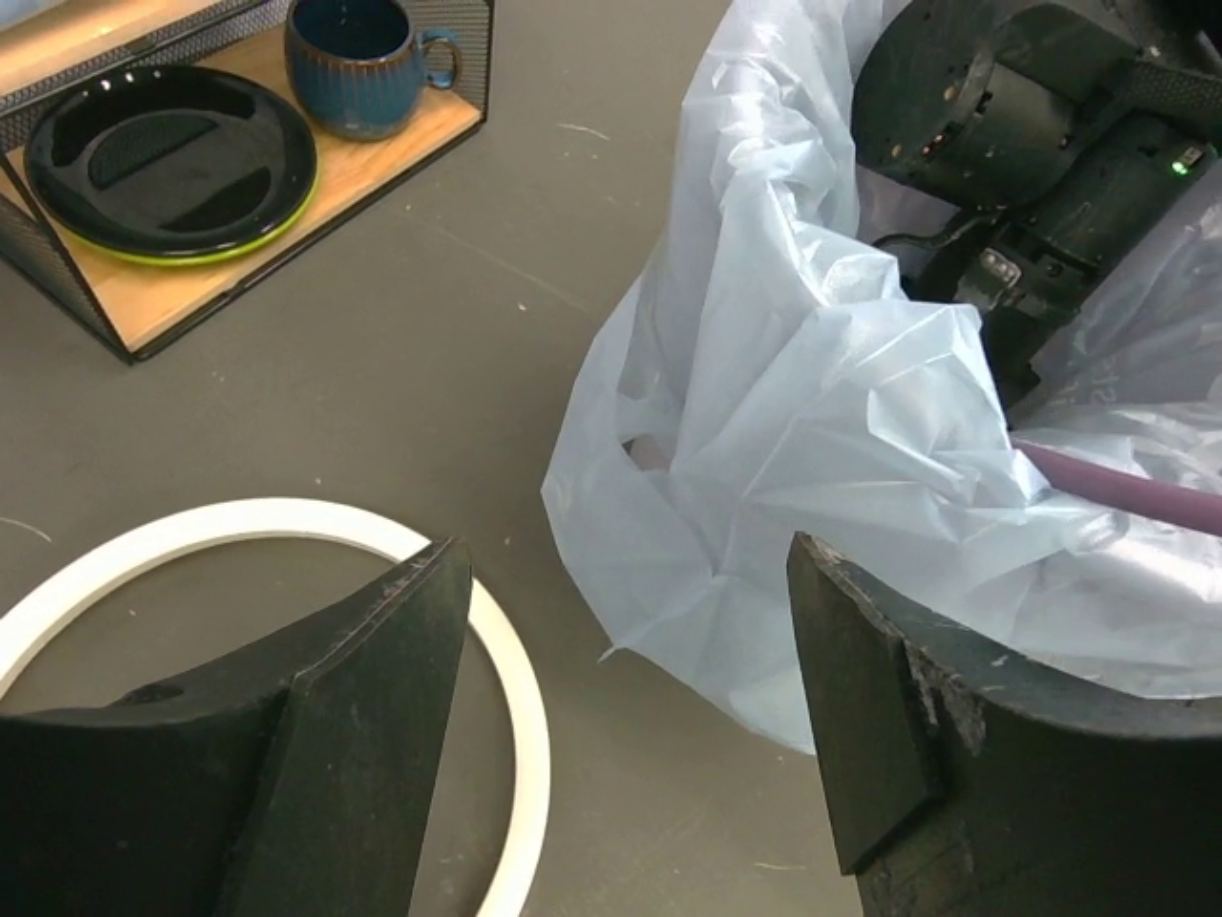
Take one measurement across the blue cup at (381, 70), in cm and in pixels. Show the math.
Actual size ≈ 10.8 cm
Endpoints: (289, 70), (459, 70)
Size in pixels = 459 - 289 = 170 px
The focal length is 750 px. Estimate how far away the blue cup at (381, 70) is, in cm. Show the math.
Depth = focal length * actual size / size in pixels = 750 * 10.8 / 170 = 47.6 cm
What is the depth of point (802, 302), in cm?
17.0
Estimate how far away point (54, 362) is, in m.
0.40
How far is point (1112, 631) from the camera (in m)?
0.17
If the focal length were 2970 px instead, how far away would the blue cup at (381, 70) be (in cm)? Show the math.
Depth = focal length * actual size / size in pixels = 2970 * 10.8 / 170 = 188.7 cm
